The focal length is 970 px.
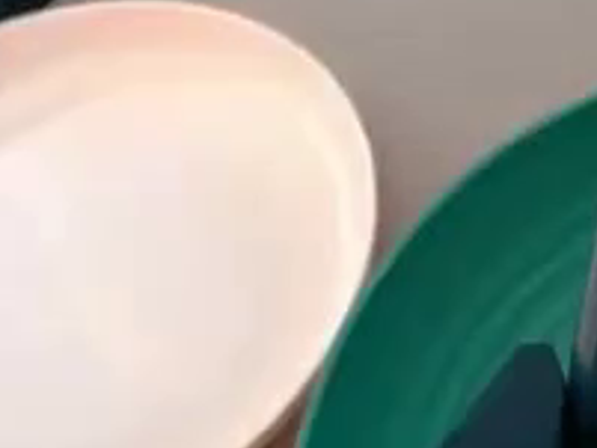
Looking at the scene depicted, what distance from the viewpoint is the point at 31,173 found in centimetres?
32.5

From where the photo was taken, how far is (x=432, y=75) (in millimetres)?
314

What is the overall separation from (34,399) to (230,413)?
0.182ft

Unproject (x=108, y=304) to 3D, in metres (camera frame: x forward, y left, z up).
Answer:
(0.288, 0.052, -0.023)

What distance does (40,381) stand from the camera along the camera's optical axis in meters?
0.279

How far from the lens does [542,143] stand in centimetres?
23.7

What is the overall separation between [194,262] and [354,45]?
0.095 m

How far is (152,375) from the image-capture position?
27.2cm

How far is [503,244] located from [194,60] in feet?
0.463

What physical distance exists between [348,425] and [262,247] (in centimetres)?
8.6

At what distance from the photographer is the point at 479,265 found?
9.12 inches

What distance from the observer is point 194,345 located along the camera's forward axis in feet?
0.898

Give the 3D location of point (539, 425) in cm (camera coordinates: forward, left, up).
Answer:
(7.9, -2.0, -1.7)

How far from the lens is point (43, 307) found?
294 mm

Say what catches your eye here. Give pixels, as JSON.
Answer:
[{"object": "teal plate", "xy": [467, 384]}]
